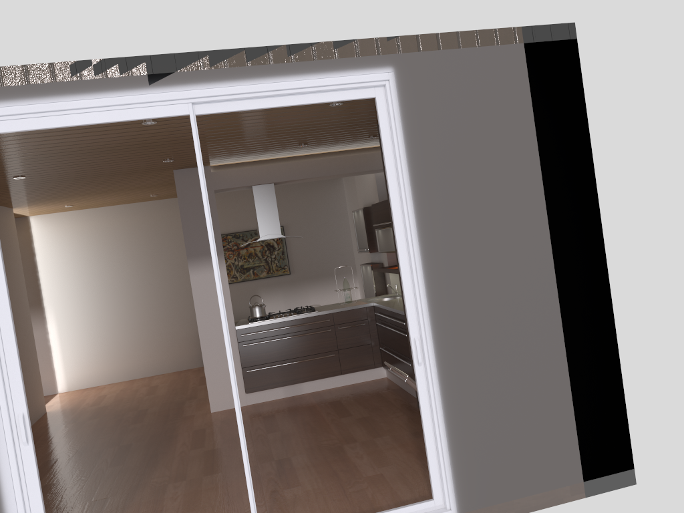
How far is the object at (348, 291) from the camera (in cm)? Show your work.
Edges: (344, 277), (349, 302)
True size ≈ 30.8 cm
Apparent size = √((349 - 344)² + (302 - 277)²) = 25 px
Focal length ≈ 590 px
Distance from the camera = focal length · true size / apparent size = 590 · 30.8 / 25 = 726.9 cm
